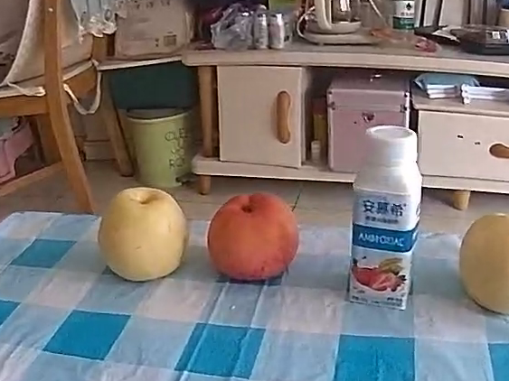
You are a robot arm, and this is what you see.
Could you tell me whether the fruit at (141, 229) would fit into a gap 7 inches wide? yes
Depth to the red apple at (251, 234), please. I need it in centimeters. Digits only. 45.0
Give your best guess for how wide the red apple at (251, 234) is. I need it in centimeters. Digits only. 7.5
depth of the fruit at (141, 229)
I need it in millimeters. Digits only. 455
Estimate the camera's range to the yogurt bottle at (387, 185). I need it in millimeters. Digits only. 386
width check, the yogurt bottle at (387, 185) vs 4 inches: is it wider no
